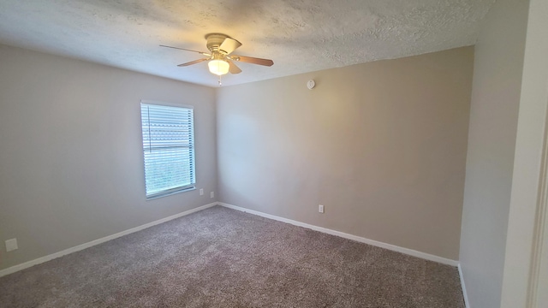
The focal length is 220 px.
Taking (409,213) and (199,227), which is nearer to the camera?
(409,213)

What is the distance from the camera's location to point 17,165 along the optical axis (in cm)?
231

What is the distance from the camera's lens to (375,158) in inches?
109

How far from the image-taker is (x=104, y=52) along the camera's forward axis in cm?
244

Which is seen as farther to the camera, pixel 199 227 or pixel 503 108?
pixel 199 227

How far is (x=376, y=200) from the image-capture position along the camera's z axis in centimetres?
280

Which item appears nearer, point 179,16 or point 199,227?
point 179,16

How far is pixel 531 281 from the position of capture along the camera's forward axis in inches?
19.1

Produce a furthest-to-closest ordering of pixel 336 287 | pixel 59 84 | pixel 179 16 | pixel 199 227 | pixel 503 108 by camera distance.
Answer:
pixel 199 227 → pixel 59 84 → pixel 336 287 → pixel 179 16 → pixel 503 108

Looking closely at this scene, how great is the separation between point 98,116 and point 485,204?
407 cm

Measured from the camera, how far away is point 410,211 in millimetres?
2600

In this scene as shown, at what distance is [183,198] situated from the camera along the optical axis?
3.93 m

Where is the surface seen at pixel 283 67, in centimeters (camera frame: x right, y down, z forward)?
(13, -119, 298)

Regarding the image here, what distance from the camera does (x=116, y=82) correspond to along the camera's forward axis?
118 inches

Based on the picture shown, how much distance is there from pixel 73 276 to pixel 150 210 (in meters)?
1.29

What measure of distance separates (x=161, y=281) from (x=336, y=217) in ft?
7.43

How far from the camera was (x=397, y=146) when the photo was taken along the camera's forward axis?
8.60 ft

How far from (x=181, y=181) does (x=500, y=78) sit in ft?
13.5

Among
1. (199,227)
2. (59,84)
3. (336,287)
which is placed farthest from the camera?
(199,227)

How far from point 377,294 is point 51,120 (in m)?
3.92

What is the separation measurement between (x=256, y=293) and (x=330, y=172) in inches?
70.8

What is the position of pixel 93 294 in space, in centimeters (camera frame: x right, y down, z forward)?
(-165, 129, 199)

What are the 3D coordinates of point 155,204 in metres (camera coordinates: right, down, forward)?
(-1.92, 0.83, 3.54)
